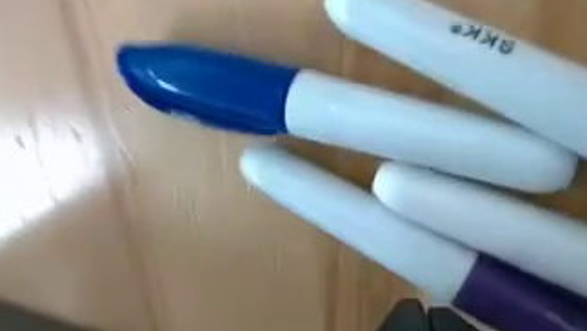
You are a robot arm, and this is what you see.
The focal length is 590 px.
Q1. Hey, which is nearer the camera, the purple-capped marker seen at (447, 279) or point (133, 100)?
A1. the purple-capped marker seen at (447, 279)

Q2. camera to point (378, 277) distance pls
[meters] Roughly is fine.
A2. 0.13 m

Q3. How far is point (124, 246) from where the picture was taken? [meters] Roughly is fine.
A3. 0.16 m

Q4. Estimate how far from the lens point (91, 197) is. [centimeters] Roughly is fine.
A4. 16 cm

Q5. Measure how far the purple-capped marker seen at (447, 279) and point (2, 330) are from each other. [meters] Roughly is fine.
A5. 0.15 m

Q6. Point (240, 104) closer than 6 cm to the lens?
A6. nope

